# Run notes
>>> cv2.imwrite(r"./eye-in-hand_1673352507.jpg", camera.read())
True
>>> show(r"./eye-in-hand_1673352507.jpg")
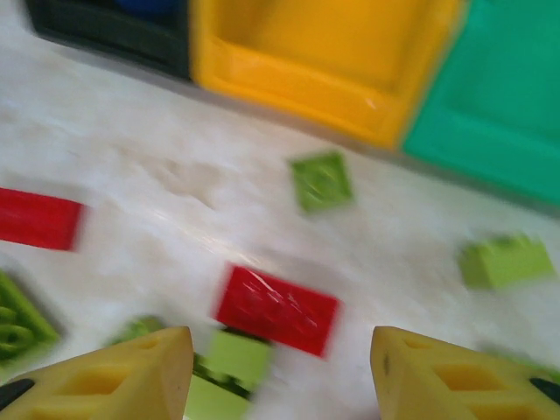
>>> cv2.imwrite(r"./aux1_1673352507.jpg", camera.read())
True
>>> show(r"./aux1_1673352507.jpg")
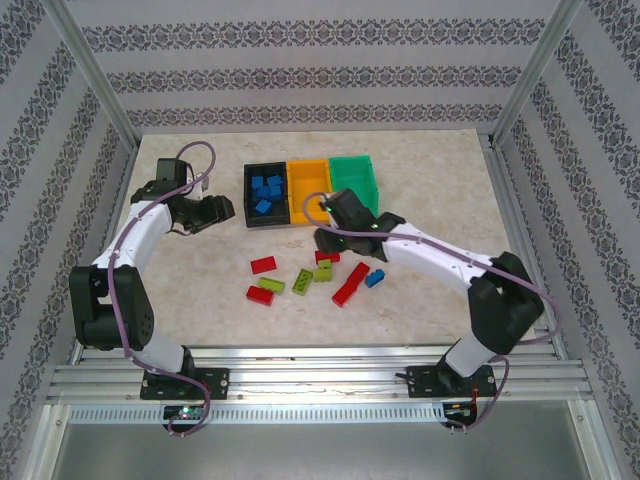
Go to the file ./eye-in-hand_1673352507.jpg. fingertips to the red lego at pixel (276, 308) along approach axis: 0.075 m.
